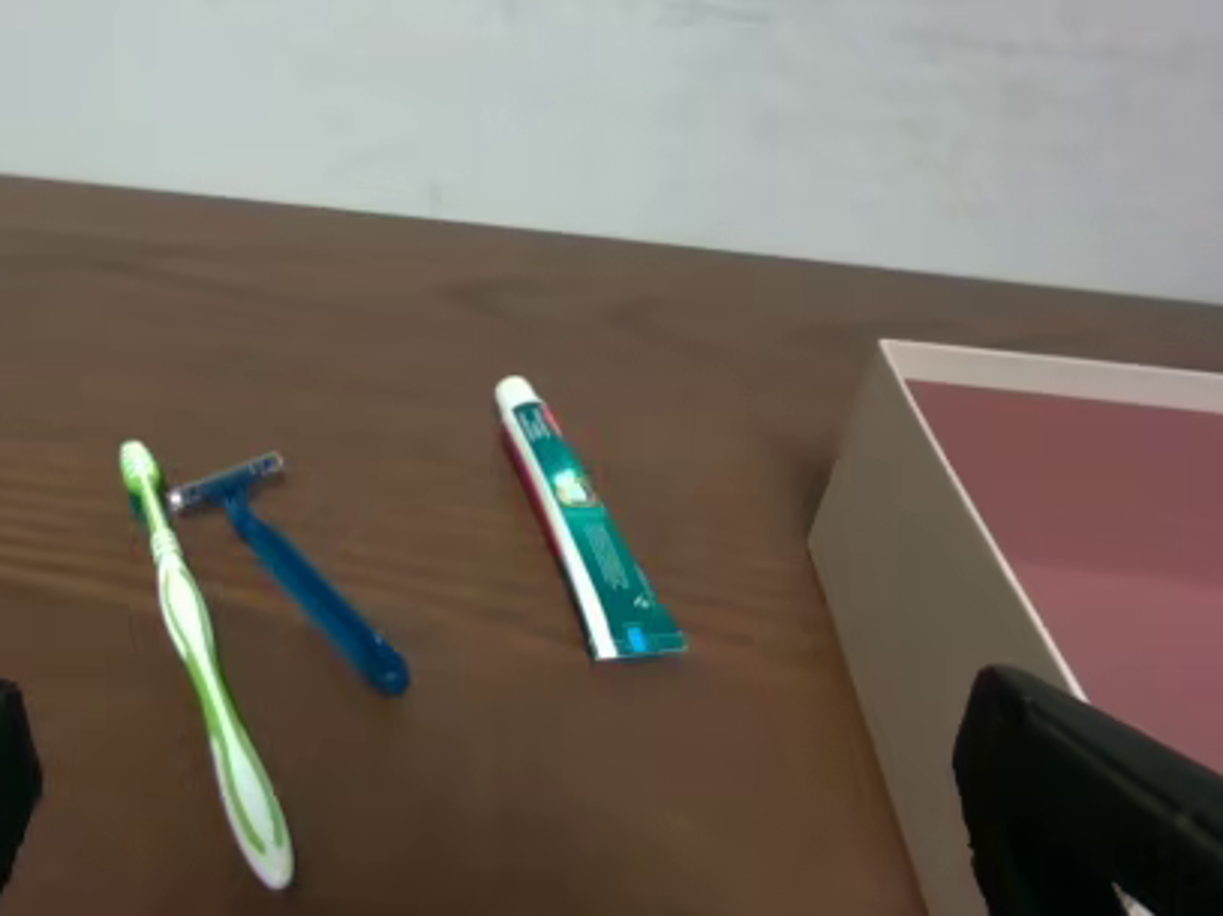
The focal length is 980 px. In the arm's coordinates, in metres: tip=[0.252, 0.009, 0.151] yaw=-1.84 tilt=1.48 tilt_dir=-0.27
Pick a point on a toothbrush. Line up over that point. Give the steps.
Toothbrush: pixel (256, 815)
Going straight down, the gripper lands: below the image
Error right in the image ≈ -0.041 m
Error up in the image ≈ 0.090 m
Image right, in the arm's axes = (cos(yaw), sin(yaw)) = (cos(-1.84), sin(-1.84)) = (-0.266, -0.964)
Image up, in the arm's axes = (-sin(yaw), cos(yaw)) = (0.964, -0.266)
Move = error right × image right + error up × image up = -0.041 × (-0.266, -0.964) + 0.090 × (0.964, -0.266) = (0.098, 0.016) m
Goal = tip + move = (0.252, 0.009) + (0.098, 0.016) = (0.350, 0.025) m
Length of the move = √(0.098² + 0.016²) = 0.099 m
Lined up before moving (within 0.02 m)? 0.099 ≥ 0.02, so no
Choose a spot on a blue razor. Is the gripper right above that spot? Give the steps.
Blue razor: pixel (229, 485)
Going straight down, the gripper lands: below the image
Error right in the image ≈ -0.078 m
Error up in the image ≈ 0.231 m
Image right, in the arm's axes = (cos(yaw), sin(yaw)) = (cos(-1.84), sin(-1.84)) = (-0.266, -0.964)
Image up, in the arm's axes = (-sin(yaw), cos(yaw)) = (0.964, -0.266)
Move = error right × image right + error up × image up = -0.078 × (-0.266, -0.964) + 0.231 × (0.964, -0.266) = (0.243, 0.014) m
Goal = tip + move = (0.252, 0.009) + (0.243, 0.014) = (0.495, 0.023) m
Length of the move = √(0.243² + 0.014²) = 0.243 m
Lined up (within 0.02 m)? 0.243 ≥ 0.02, so no
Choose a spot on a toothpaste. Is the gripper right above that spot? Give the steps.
Toothpaste: pixel (623, 614)
Going straight down, the gripper lands: below the image
Error right in the image ≈ 0.064 m
Error up in the image ≈ 0.172 m
Image right, in the arm's axes = (cos(yaw), sin(yaw)) = (cos(-1.84), sin(-1.84)) = (-0.266, -0.964)
Image up, in the arm's axes = (-sin(yaw), cos(yaw)) = (0.964, -0.266)
Move = error right × image right + error up × image up = 0.064 × (-0.266, -0.964) + 0.172 × (0.964, -0.266) = (0.149, -0.107) m
Goal = tip + move = (0.252, 0.009) + (0.149, -0.107) = (0.401, -0.098) m
Length of the move = √(0.149² + (-0.107)²) = 0.183 m
Lined up (within 0.02 m)? 0.183 ≥ 0.02, so no
